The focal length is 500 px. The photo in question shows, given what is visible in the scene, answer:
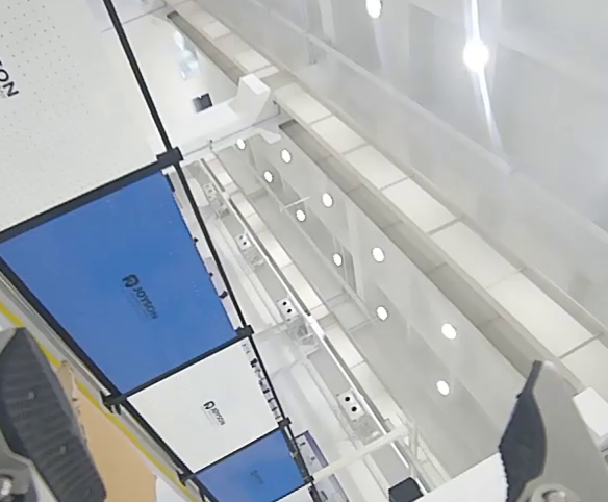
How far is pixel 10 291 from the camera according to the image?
2479mm

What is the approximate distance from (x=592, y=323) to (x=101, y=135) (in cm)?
486.3

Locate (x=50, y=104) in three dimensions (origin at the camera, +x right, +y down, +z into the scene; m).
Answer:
(-1.104, -0.637, 2.237)

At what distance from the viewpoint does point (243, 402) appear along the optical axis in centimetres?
358.5

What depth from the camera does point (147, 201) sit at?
8.579 feet

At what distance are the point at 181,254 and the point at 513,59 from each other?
3595mm

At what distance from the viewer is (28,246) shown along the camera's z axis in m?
2.423

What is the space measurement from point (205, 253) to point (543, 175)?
3.599 m

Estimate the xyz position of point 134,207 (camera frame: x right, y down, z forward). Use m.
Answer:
(-0.867, -0.224, 2.598)

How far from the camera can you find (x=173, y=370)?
3.181 meters

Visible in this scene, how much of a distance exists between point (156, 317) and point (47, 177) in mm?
997

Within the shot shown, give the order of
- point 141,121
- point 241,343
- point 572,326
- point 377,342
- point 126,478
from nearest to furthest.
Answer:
point 126,478
point 141,121
point 241,343
point 572,326
point 377,342

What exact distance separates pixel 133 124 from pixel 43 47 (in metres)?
0.472

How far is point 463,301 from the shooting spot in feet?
19.776

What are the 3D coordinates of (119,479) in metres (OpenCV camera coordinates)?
(-0.228, 0.278, 0.564)

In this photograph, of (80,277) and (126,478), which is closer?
(126,478)

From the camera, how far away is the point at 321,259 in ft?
25.874

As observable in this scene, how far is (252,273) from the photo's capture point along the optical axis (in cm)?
739.9

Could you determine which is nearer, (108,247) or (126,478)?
(126,478)

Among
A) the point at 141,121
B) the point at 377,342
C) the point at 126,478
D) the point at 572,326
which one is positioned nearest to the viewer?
the point at 126,478

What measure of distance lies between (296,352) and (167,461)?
3482mm

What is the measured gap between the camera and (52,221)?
7.980 ft

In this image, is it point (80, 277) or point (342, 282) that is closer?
point (80, 277)
